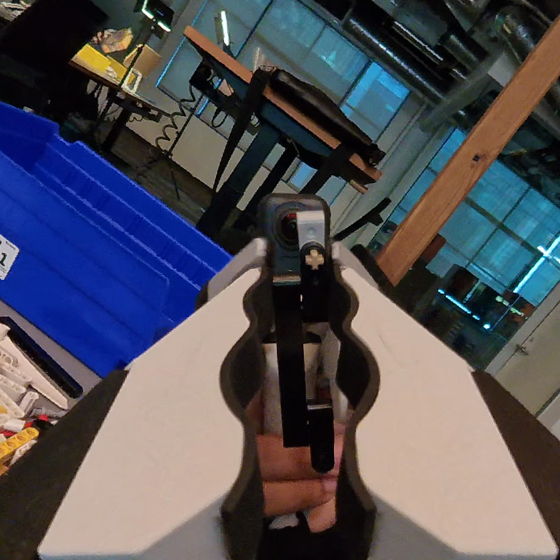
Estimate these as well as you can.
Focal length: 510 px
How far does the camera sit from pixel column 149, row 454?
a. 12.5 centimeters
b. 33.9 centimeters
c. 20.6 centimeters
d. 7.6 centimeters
d
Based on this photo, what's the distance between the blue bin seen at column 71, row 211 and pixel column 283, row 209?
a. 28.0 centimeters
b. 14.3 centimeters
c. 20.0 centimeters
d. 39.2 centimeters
a
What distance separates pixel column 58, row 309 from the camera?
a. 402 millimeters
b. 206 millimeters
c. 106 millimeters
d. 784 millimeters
a
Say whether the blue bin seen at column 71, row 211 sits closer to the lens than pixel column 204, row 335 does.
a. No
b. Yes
a
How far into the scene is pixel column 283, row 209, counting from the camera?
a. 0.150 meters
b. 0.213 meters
a
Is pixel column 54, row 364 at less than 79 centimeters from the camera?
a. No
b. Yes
b
